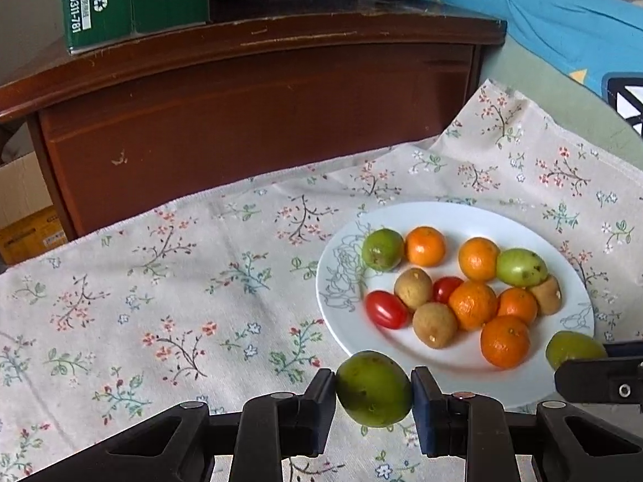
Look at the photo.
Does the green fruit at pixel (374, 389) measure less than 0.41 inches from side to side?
Nope

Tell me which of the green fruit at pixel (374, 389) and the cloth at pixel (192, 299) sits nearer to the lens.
The green fruit

